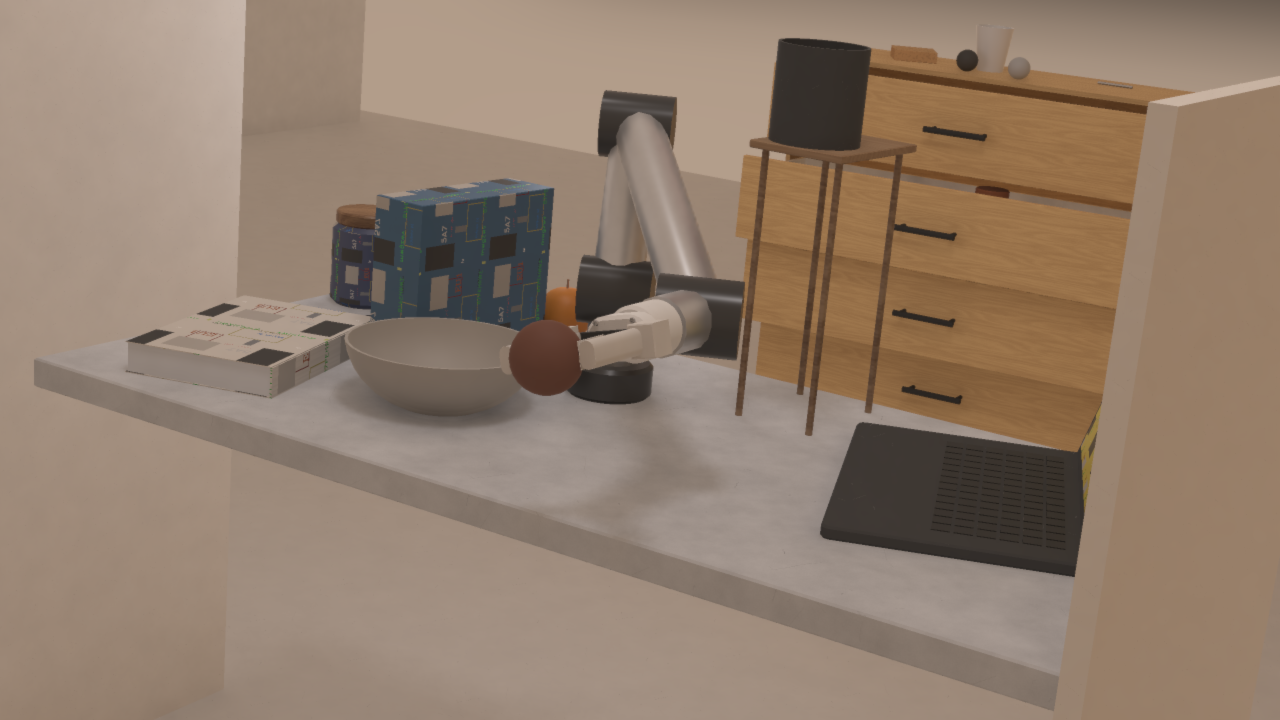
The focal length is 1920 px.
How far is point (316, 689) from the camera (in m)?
2.663
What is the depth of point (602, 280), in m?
1.901
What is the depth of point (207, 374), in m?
1.858
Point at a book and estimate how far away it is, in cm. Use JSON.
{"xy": [246, 346], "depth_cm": 189.4}
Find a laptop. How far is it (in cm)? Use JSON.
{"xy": [962, 497], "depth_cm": 169.0}
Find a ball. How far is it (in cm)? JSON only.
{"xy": [545, 358], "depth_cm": 140.7}
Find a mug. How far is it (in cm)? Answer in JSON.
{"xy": [819, 94], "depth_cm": 180.1}
